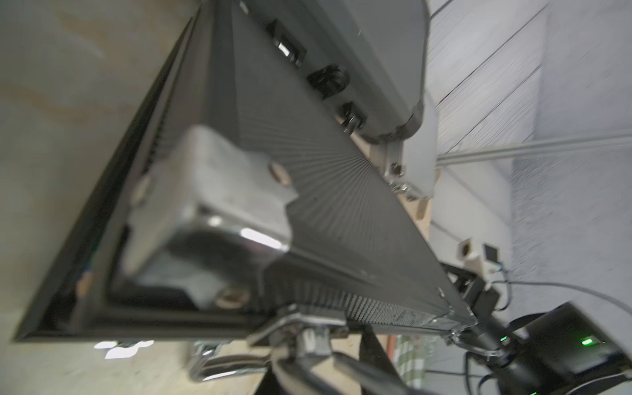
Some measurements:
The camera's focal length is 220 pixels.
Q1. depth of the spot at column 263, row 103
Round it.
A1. 10 centimeters

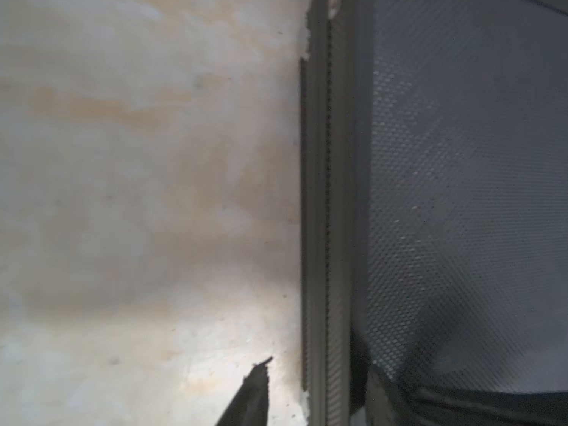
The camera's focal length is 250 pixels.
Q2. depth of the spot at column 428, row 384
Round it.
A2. 10 centimeters

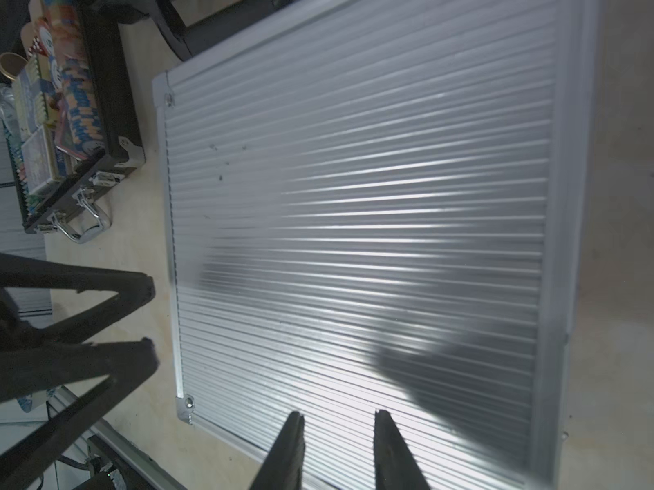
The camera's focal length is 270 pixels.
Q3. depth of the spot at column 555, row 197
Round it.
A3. 7 centimeters

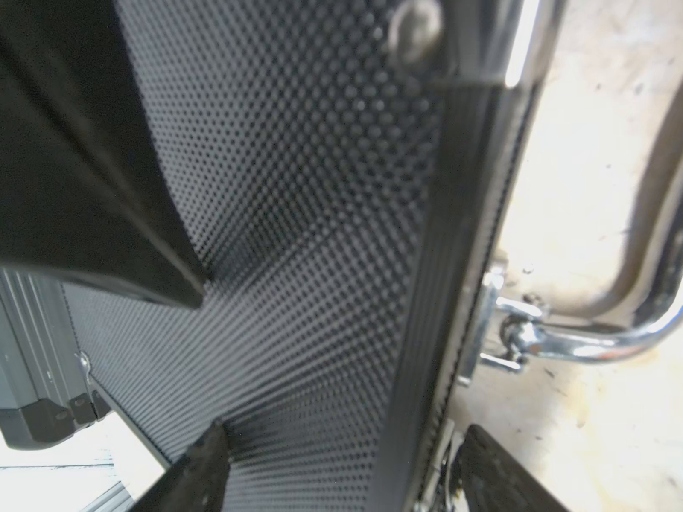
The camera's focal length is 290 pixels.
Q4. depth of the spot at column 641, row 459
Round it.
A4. 8 centimeters

